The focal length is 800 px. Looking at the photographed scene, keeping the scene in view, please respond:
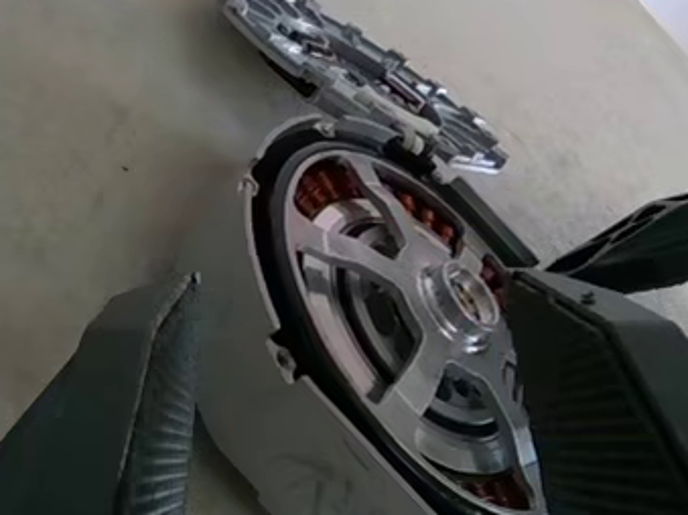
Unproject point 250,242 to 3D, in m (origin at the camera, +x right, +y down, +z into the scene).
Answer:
(-0.016, -0.002, 0.135)

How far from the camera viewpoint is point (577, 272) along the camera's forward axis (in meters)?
0.19

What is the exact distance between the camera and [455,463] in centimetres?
13.2

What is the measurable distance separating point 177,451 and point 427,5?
0.29 m

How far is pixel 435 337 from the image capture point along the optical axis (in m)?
0.15

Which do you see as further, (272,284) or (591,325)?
(272,284)

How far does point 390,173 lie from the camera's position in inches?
7.13

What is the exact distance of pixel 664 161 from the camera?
0.44 meters

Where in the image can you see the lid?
[360, 69]

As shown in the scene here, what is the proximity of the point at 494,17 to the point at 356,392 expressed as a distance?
31.3 cm

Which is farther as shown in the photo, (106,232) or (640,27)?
(640,27)

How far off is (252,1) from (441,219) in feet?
0.26

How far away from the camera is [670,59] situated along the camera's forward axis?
634 millimetres

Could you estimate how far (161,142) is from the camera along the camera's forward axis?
17.5 cm

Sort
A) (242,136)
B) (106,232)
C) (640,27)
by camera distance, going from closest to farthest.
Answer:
1. (106,232)
2. (242,136)
3. (640,27)

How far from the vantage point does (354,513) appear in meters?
0.13

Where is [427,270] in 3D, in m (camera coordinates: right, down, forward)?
(0.016, 0.003, 0.160)

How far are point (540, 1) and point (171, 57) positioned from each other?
1.095 feet
